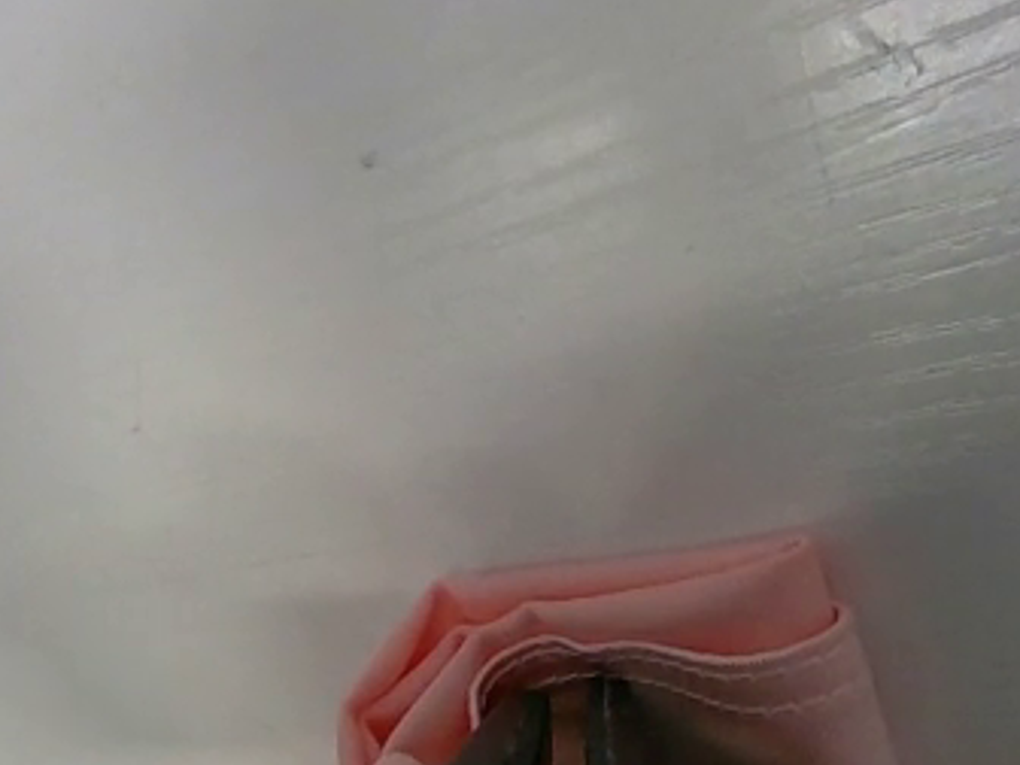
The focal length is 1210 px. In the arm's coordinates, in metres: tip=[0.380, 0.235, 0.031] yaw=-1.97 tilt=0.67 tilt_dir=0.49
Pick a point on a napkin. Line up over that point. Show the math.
Napkin: pixel (669, 657)
Spot straight below the gripper: (571, 713)
Gap right in the picture ≈ 0.014 m
Gap up in the picture ≈ 0.013 m
Picture right, in the arm's axes = (cos(yaw), sin(yaw)) = (cos(-1.97), sin(-1.97)) = (-0.389, -0.921)
Picture up, in the arm's axes = (-sin(yaw), cos(yaw)) = (0.921, -0.389)
Move = gap right * picture right + gap up * picture up = 0.014 * (-0.389, -0.921) + 0.013 * (0.921, -0.389) = (0.007, -0.018) m
New position = tip + move = (0.380, 0.235) + (0.007, -0.018) = (0.387, 0.217) m
Length of the move = sqrt(0.007^2 + (-0.018)^2) = 0.019 m
Lined up before the move (within 0.02 m)? 0.019 < 0.02, so yes
